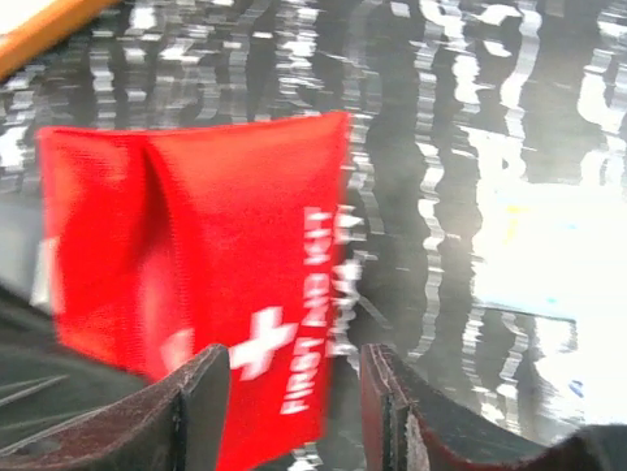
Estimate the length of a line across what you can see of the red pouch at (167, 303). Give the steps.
True size ≈ 11.8 cm
Edge pixels: (54, 309), (331, 295)
Apparent size = √((331 - 54)² + (309 - 295)²) = 277 px
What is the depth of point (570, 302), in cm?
28.0
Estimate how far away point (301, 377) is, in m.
0.259
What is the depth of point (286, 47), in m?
0.359
